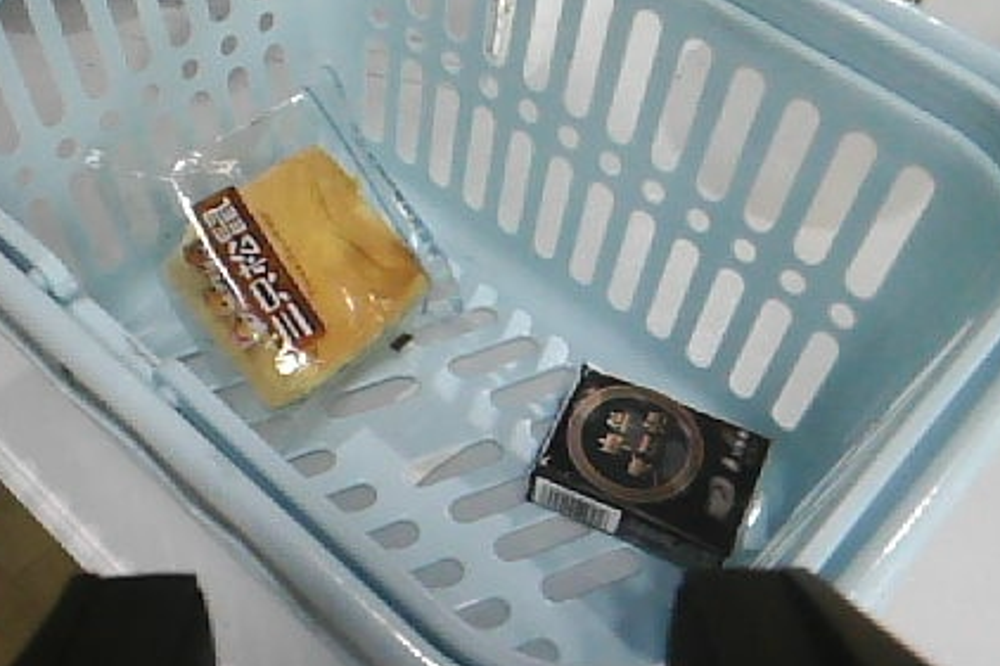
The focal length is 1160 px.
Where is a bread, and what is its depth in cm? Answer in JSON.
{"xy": [297, 318], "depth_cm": 41.6}
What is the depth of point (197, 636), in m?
0.10
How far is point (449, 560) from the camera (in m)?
0.42
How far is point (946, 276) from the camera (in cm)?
32.9
